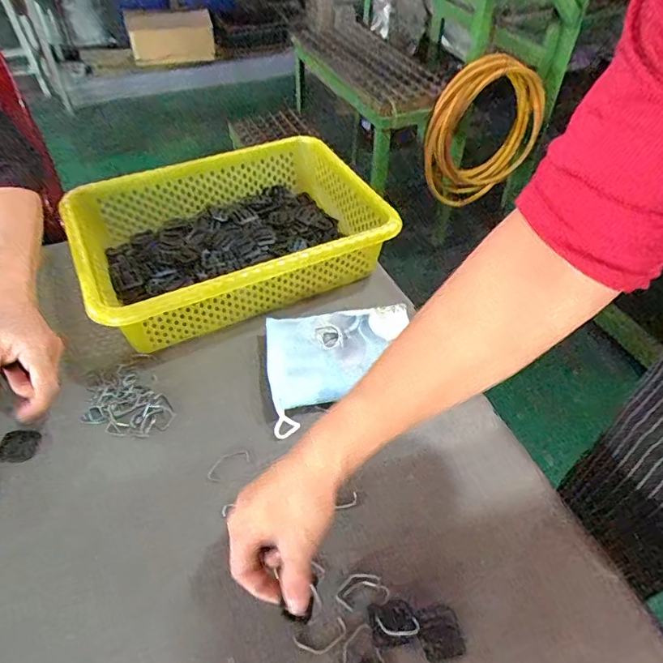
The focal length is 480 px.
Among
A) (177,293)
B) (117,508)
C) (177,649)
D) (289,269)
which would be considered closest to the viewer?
(177,649)

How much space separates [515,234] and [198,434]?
34.0 cm

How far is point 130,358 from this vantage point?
0.527 meters

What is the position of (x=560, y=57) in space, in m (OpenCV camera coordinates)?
(0.608, -0.728, 1.278)

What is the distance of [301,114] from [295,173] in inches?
55.17

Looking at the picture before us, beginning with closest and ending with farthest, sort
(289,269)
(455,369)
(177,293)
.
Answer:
1. (455,369)
2. (177,293)
3. (289,269)

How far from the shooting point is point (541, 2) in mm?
1228

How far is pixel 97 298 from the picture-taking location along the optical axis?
0.460 m

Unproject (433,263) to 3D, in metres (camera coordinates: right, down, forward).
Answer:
(0.349, -0.235, 1.654)

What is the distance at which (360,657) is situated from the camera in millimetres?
347

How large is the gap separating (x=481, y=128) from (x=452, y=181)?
0.528 ft

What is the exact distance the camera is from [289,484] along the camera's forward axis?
31.7cm

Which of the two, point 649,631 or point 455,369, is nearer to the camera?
point 455,369

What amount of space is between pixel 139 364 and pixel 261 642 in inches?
11.79

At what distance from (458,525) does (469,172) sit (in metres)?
1.244

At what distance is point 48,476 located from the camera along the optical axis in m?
0.440

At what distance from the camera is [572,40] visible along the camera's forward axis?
1.251 m

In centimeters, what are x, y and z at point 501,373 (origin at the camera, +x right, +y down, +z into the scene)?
(11.1, 2.7, 31.4)

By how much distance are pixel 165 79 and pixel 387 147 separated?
149.0 centimetres

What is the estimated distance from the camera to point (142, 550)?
40.1 cm

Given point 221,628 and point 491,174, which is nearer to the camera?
point 221,628

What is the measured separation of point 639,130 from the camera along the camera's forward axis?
22.5cm

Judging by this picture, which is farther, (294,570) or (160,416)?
(160,416)
